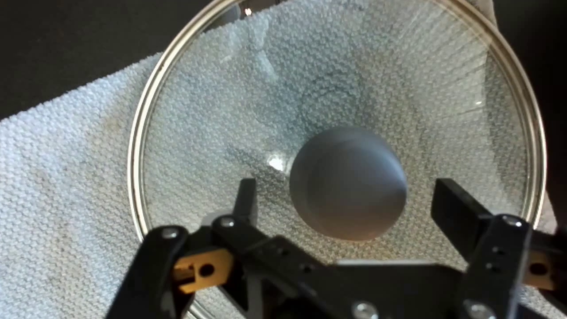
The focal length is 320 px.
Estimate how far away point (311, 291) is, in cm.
7.6
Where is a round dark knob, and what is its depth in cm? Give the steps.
Pixel: (347, 177)
Endpoints: (289, 184), (406, 184)
Size in the image = 406 - 289 = 117 px
Physical size ≈ 6.0 cm
Depth = focal length × physical size / size in the image = 320 × 6.0 / 117 = 16.4 cm
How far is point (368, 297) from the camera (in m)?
0.074
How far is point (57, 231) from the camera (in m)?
0.214
